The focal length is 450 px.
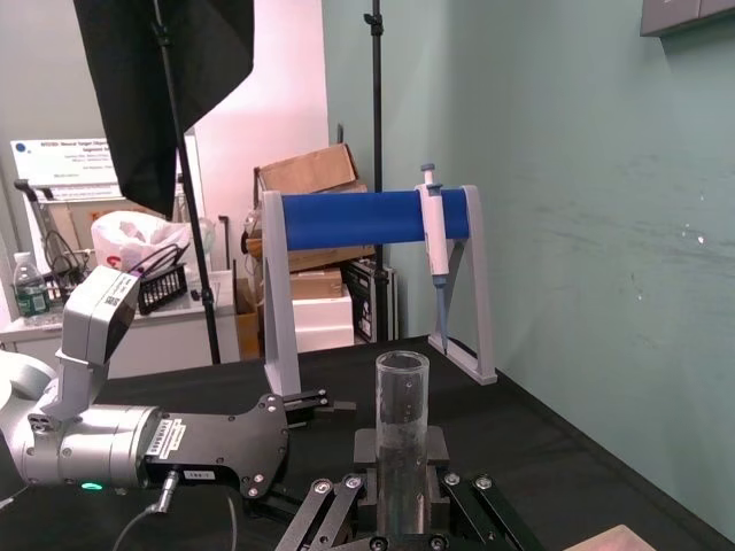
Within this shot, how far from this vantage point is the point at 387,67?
1673 mm

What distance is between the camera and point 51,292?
124.4cm

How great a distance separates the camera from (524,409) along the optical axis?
1.909 feet

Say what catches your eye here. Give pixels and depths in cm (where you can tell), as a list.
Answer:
- tube [402, 441]
- blue bar [368, 219]: 58.6 cm

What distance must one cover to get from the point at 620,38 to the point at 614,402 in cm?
63.7

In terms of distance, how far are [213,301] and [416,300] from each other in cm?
77.7

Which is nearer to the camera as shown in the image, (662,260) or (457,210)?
(457,210)

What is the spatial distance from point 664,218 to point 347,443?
591mm

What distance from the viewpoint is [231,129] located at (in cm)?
251.8

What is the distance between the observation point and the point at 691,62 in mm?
635

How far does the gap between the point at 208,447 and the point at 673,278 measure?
706 millimetres

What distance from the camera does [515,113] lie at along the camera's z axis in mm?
1013

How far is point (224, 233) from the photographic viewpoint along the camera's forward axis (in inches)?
103.37

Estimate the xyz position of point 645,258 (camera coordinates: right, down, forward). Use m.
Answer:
(0.451, -0.040, 0.739)

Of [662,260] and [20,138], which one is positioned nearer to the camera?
[662,260]

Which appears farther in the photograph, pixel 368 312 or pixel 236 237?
pixel 236 237

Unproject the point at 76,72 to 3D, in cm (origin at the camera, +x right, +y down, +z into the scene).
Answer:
(-155.1, -110.3, 234.9)

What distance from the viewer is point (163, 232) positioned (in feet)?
4.458
